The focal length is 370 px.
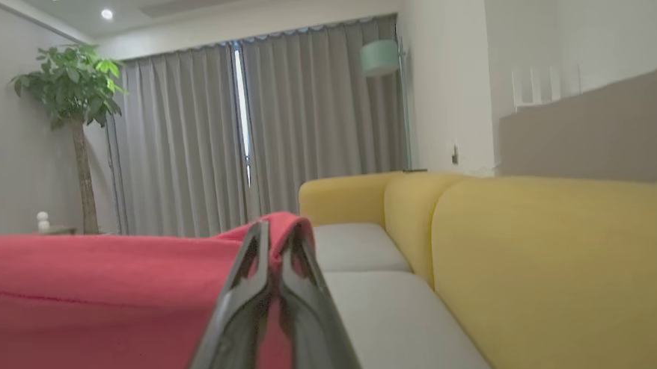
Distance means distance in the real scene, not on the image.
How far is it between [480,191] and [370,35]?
9.039ft

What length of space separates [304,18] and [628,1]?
2.657 m

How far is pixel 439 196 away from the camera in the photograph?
1.404 meters

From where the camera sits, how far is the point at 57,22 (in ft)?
9.788

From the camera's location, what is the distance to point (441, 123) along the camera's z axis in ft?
7.542

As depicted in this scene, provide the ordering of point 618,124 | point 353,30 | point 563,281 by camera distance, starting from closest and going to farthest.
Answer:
point 563,281 → point 618,124 → point 353,30

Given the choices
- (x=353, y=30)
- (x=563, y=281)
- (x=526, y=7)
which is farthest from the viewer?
(x=353, y=30)

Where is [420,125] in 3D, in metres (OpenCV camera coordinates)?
(0.658, -0.424, 2.828)

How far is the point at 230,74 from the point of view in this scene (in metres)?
3.493

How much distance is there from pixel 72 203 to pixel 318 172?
87.82 inches

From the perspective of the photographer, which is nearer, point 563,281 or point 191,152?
point 563,281

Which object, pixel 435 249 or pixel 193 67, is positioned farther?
pixel 193 67

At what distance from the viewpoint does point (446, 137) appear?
2.222 metres

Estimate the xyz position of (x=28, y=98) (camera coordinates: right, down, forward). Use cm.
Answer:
(-235.1, -69.3, 258.3)

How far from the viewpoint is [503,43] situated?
1550 millimetres

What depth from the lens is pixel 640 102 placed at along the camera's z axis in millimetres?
830

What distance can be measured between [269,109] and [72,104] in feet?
5.491

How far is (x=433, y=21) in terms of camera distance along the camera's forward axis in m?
2.275

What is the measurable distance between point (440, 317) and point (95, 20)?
3.832m

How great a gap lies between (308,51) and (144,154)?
191.8cm

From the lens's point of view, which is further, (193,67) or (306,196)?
(193,67)

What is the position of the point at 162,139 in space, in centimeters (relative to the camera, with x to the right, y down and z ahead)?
(-166.2, -46.2, 352.9)

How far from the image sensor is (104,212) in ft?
10.875
